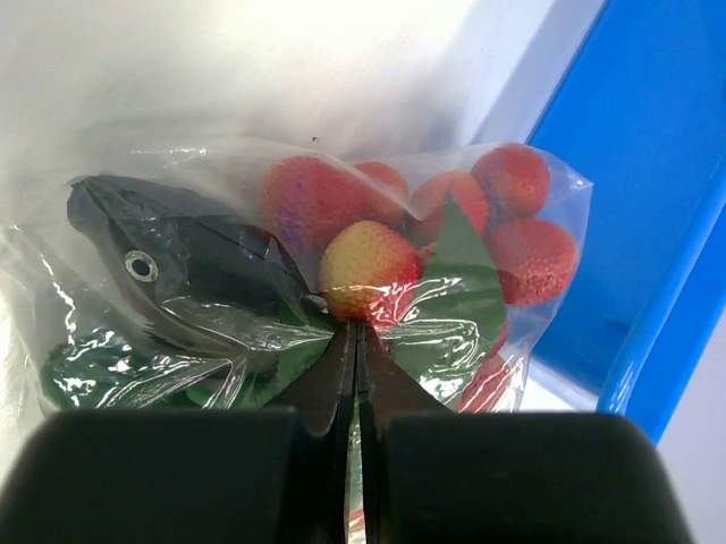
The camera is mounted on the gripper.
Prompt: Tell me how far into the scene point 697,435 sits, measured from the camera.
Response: 74.6cm

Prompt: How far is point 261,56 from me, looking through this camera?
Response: 16.2cm

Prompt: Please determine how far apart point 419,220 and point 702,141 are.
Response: 18.1cm

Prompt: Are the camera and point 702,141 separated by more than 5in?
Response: Yes

